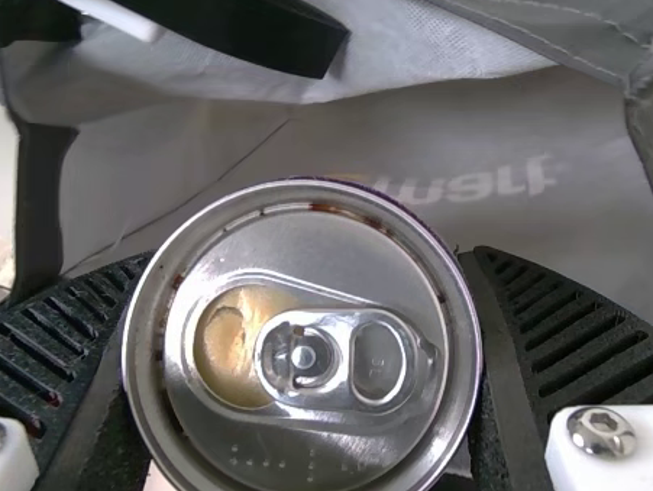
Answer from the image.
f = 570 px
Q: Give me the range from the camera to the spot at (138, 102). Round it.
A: Around 25 cm.
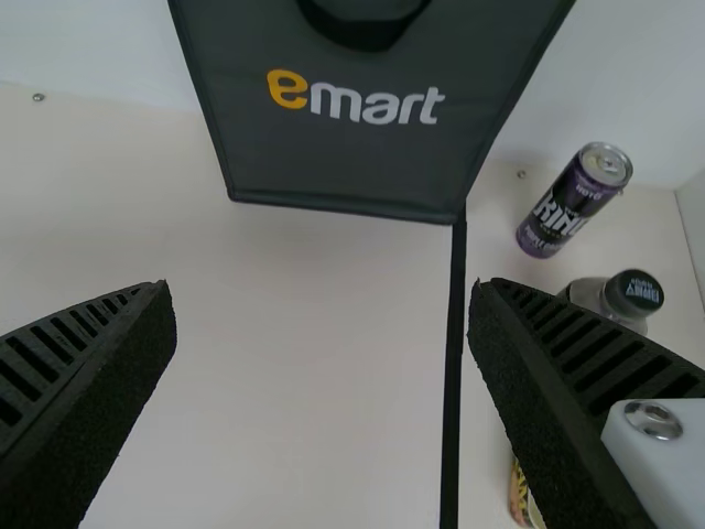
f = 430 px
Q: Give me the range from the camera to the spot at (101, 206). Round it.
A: Around 53 cm.
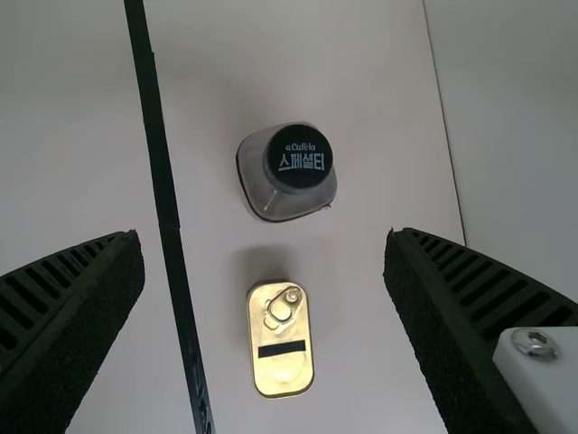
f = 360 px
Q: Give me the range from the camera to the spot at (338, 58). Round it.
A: Around 38 cm.
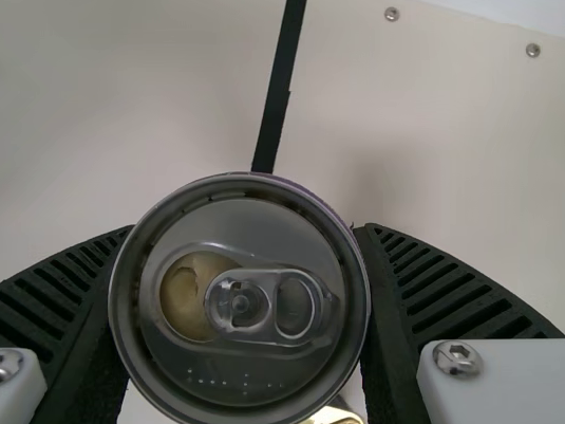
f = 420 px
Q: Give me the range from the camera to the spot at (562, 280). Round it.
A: Around 37 cm.
